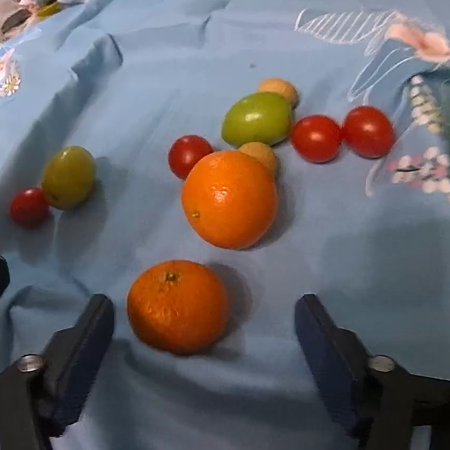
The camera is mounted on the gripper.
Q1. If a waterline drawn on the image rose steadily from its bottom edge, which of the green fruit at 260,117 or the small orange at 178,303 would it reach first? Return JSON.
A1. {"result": "the small orange"}

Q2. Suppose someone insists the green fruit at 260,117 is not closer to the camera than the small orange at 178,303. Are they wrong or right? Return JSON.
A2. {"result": "right"}

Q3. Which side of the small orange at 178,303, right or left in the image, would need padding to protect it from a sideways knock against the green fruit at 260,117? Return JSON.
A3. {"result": "right"}

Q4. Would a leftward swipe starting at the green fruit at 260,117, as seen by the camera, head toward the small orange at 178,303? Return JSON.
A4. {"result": "yes"}

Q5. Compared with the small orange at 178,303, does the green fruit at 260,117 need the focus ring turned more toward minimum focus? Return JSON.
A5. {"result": "no"}

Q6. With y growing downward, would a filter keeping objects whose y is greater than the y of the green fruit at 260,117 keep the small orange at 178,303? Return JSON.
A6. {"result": "yes"}

